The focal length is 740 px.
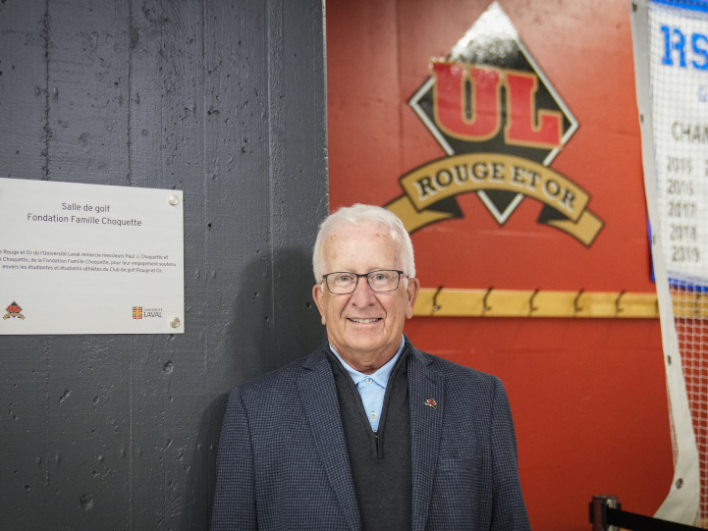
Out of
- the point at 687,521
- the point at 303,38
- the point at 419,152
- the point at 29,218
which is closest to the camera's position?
the point at 29,218

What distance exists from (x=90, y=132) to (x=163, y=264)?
12.3 inches

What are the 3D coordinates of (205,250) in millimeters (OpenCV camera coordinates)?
(-330, -33, 1654)

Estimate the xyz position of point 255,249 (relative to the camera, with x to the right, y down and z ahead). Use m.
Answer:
(-0.23, -0.04, 1.71)

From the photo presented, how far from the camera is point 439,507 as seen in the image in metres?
1.52

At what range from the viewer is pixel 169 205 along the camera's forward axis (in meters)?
1.62

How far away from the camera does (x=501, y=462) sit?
161 cm

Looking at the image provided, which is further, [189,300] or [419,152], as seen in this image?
[419,152]

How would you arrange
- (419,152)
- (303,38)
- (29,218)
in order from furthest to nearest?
(419,152), (303,38), (29,218)

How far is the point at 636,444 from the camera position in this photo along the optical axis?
3394 mm

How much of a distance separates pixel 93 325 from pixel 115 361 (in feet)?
0.29

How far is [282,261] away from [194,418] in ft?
1.33

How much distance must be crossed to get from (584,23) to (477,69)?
25.3 inches

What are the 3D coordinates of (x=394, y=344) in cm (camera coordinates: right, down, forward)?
(9, 18, 167)

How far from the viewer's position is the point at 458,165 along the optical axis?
311 centimetres

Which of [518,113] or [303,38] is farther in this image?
[518,113]

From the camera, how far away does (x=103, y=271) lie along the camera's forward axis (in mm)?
1533

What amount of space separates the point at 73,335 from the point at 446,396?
81cm

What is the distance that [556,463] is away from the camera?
3.18 meters

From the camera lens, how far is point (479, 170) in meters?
3.15

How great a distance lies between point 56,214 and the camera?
1.50 metres

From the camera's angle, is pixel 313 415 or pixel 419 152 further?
pixel 419 152

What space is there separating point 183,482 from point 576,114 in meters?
2.52
